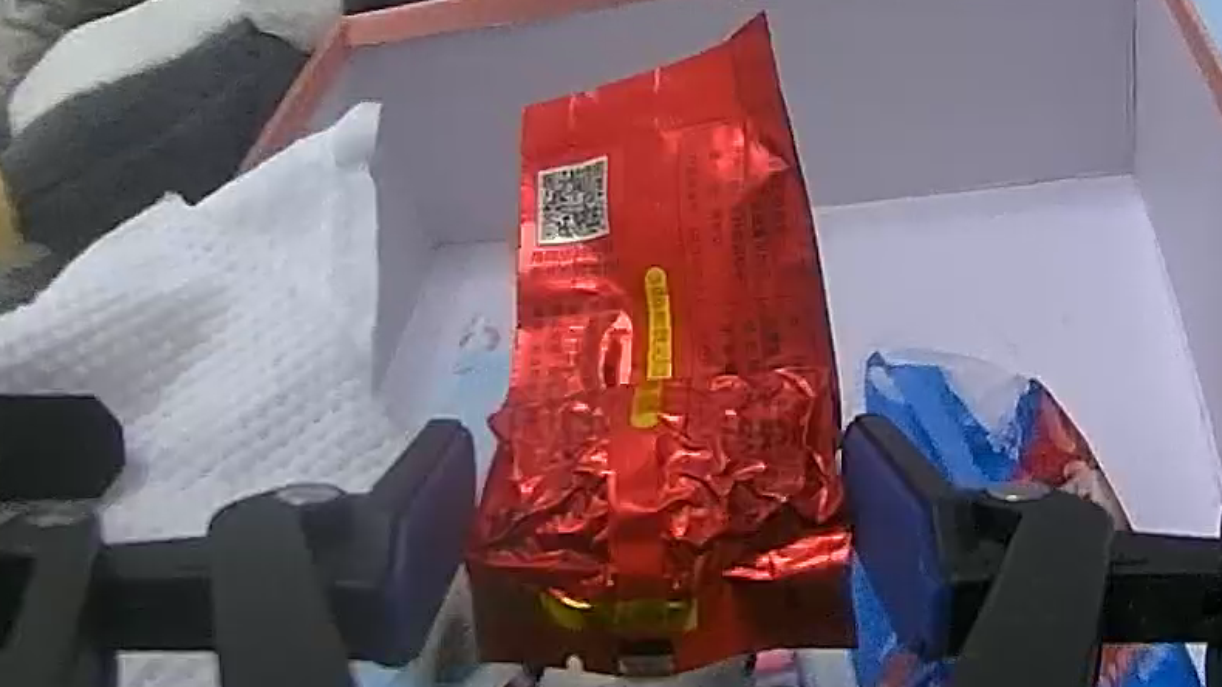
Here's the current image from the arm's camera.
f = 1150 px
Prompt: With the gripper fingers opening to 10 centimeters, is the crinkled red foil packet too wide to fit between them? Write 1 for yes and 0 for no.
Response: 0

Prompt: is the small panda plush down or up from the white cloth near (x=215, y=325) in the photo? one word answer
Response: up

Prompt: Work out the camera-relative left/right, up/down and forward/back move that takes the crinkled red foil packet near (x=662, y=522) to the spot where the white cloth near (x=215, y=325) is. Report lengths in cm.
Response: 8.8 to the left, 1.4 up and 7.4 forward

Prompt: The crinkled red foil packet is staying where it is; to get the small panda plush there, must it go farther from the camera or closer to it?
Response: closer

